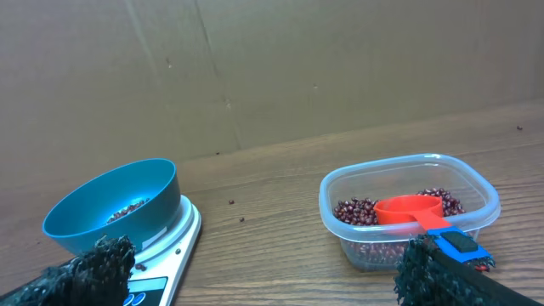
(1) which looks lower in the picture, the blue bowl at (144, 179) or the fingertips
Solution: The fingertips are lower in the picture.
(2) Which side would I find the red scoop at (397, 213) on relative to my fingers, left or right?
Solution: Right, as far as I can tell.
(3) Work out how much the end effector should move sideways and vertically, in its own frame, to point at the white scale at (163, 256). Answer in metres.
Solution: It's 0.136 metres to the left and 0.194 metres down.
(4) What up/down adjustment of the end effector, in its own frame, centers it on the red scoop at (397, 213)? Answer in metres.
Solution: The TCP, moving up or down in the gripper frame to center on the red scoop at (397, 213), needs to go 0.090 metres down.
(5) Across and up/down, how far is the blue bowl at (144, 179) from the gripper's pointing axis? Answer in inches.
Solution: Aligning the claw with the blue bowl at (144, 179) in gripper coordinates takes 8.0 inches to the left and 6.1 inches down.
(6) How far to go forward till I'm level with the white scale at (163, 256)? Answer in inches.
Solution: 7.4 inches.
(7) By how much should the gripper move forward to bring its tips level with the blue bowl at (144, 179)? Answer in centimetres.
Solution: 31.1 centimetres along the approach axis.
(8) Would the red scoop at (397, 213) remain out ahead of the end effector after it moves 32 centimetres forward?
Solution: No.
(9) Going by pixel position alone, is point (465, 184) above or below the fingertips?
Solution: Point (465, 184) appears above the fingertips in the camera image.
